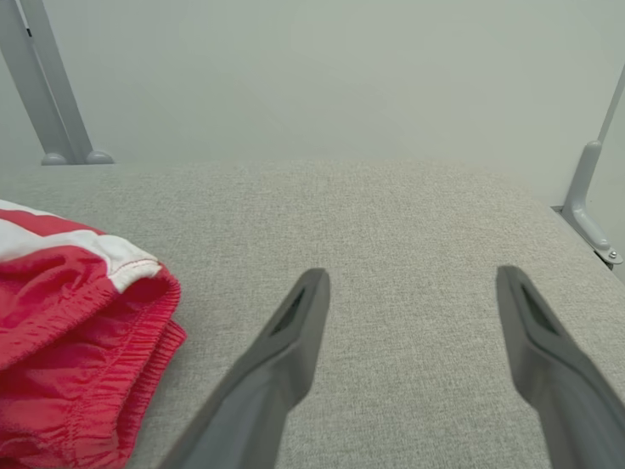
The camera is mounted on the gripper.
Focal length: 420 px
Q1. What's the distance from my viewpoint to the spot at (345, 211)? A rough figure will do.
A1. 35 cm

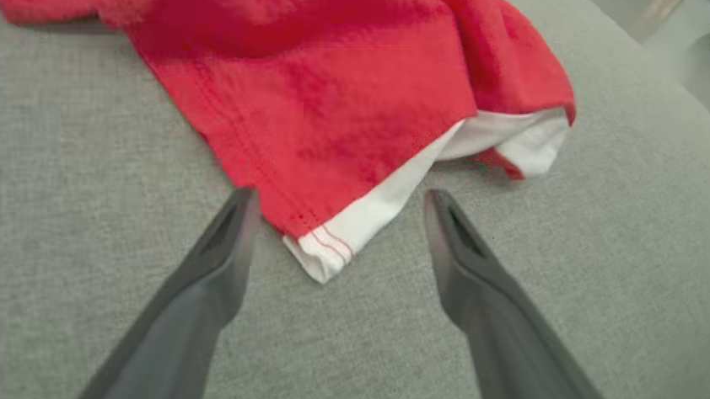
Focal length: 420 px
Q2. What's the distance from my viewpoint to the spot at (384, 49)? A rough figure will do.
A2. 18 cm

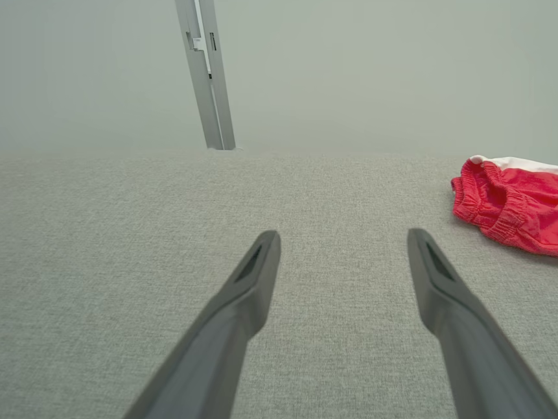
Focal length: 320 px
Q3. What's the distance from my viewpoint to the spot at (240, 48)? A rough figure will do.
A3. 73 cm

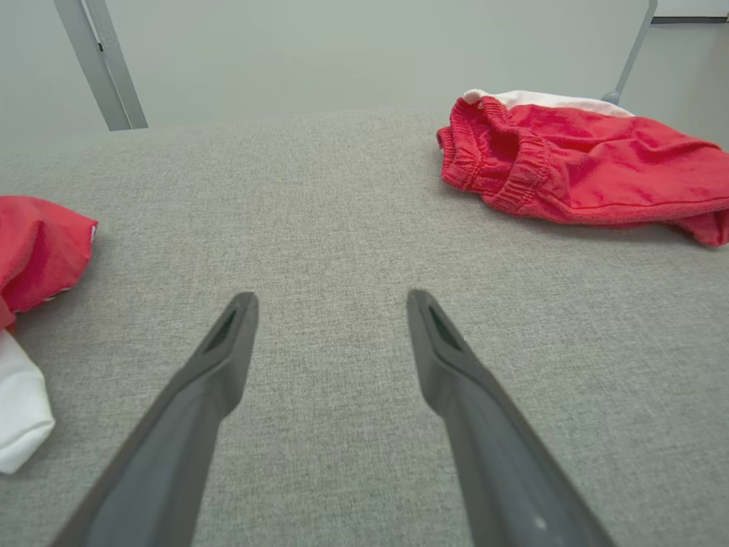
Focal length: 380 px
Q4. What's the distance from my viewpoint to the spot at (543, 470)? A rough figure will do.
A4. 6 cm

